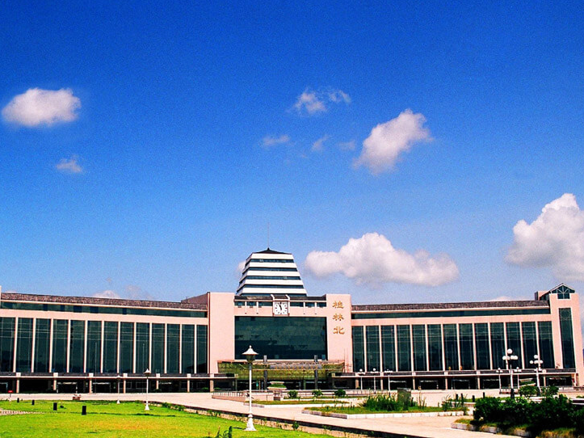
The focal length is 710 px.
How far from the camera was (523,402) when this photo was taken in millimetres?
30645

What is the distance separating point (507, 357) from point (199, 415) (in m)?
36.4

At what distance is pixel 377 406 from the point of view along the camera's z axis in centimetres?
4650

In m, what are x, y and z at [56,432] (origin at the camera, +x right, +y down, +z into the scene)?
(-10.53, 9.58, 31.32)

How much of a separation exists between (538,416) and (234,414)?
2205 centimetres

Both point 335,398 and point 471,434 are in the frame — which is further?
point 335,398

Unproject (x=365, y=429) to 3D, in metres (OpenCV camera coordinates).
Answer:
(3.35, 9.60, 32.15)

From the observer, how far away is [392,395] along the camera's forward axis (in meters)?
50.3

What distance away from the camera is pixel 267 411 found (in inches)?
1960

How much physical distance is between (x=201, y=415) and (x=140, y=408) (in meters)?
10.5

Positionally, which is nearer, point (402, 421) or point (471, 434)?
point (471, 434)

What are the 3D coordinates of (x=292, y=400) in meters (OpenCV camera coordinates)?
(0.07, 16.31, 63.27)

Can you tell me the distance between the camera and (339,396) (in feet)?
239

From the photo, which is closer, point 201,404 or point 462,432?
point 462,432

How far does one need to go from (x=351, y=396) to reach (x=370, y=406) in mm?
29161

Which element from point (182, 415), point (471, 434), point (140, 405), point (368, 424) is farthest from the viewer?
point (140, 405)

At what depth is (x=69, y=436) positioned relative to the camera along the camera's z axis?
2952cm

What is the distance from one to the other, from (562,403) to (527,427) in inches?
70.0

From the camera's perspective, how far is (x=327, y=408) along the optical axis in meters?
49.0

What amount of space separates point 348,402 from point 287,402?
5.67 metres

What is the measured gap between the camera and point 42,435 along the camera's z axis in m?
29.7

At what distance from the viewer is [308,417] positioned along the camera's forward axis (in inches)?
1690

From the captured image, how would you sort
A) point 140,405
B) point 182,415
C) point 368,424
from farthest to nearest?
point 140,405 → point 182,415 → point 368,424
